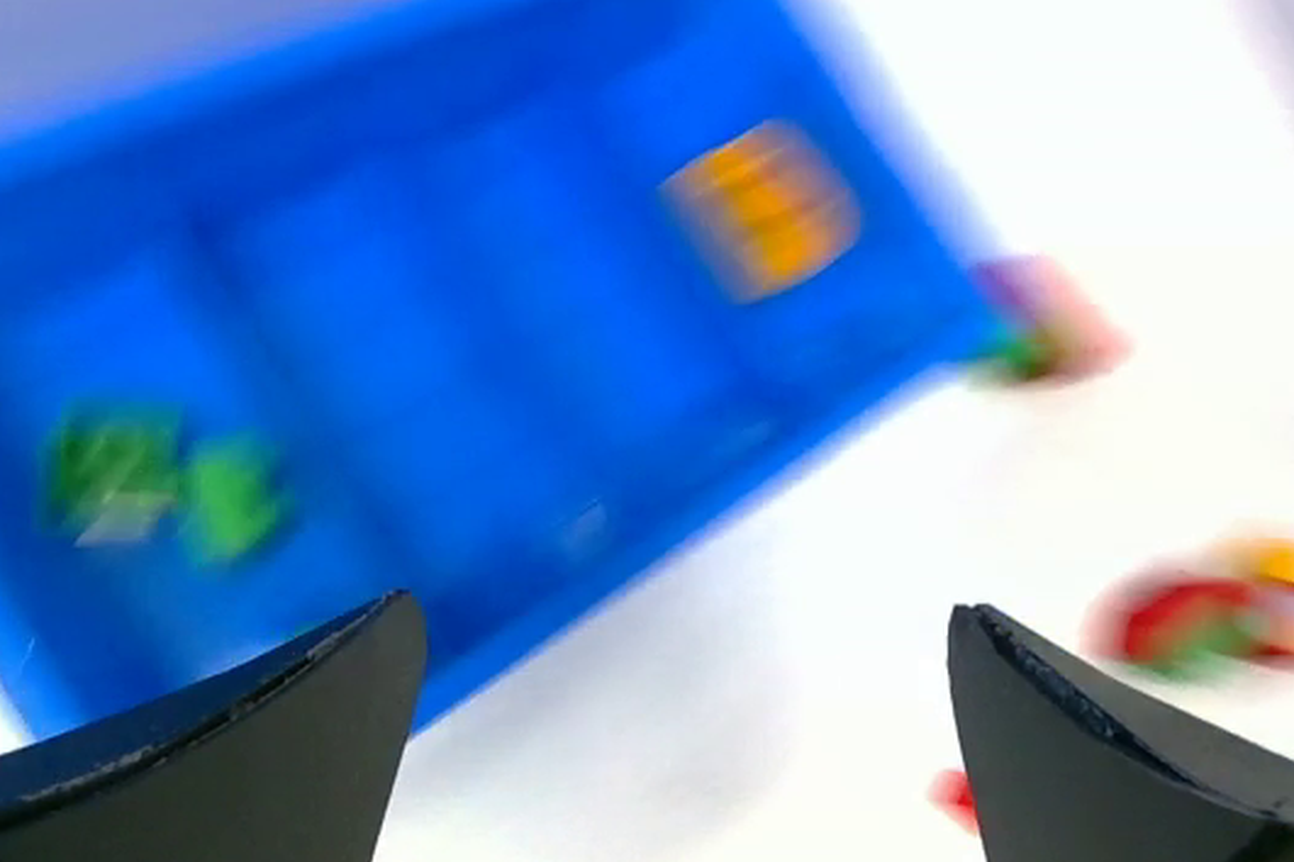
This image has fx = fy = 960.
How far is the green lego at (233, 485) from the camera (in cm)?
34.5
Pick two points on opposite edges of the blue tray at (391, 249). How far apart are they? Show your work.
Physical span ≈ 20.2 cm
Opposite edges: (321, 36), (538, 641)
Apparent span = √((538 − 321)² + (641 − 36)²) = 643 px
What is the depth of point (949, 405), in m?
0.466
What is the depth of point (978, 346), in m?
0.366
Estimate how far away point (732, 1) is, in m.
0.388
